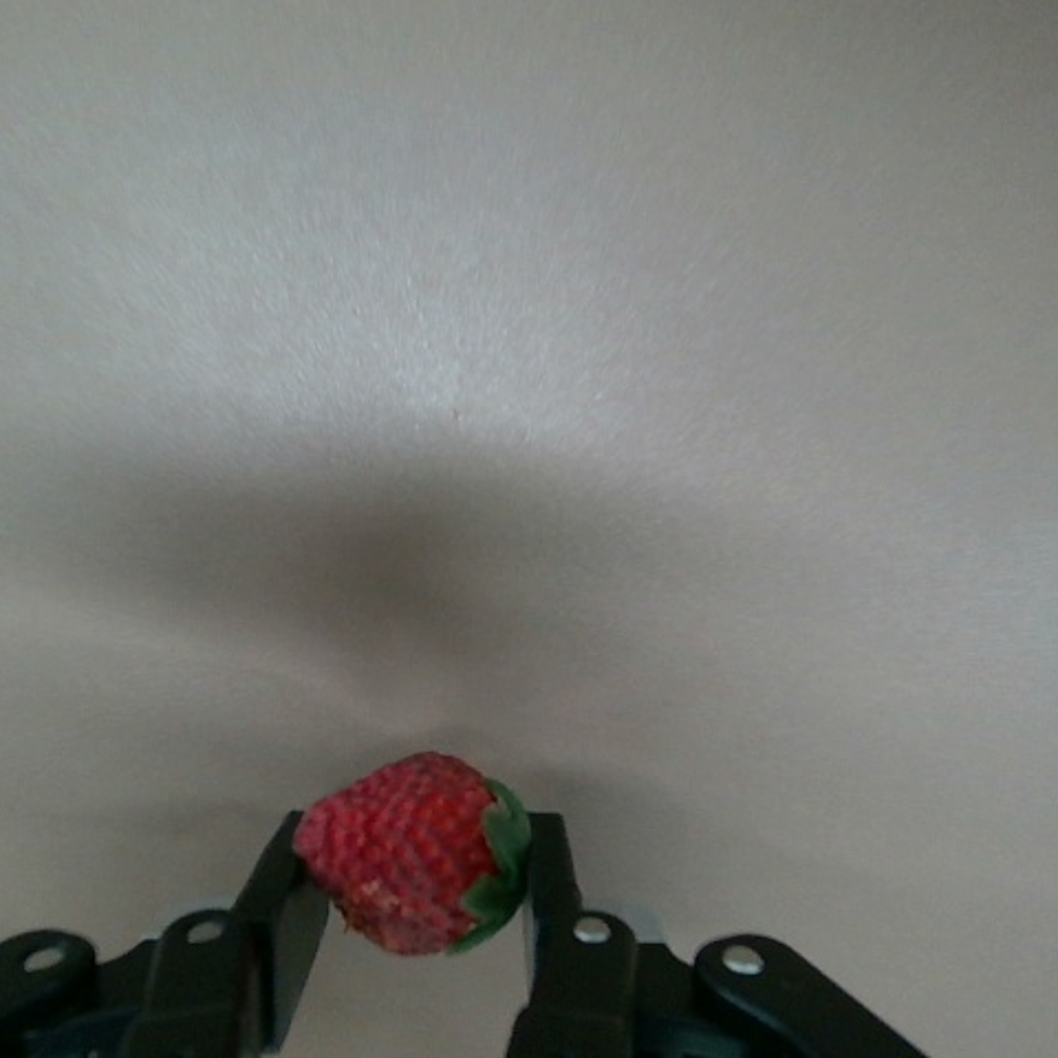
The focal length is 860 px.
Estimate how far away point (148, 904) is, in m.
0.169
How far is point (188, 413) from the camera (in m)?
0.158
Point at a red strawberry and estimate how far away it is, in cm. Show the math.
Position in the image: (415, 849)
Edge pixels: (337, 905), (522, 806)
Size in the image = sqrt((522 - 337)^2 + (905 - 806)^2) = 210 px
True size ≈ 3.4 cm
Depth = focal length * true size / size in the image = 860 * 3.4 / 210 = 13.9 cm
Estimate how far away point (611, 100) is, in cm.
15.6
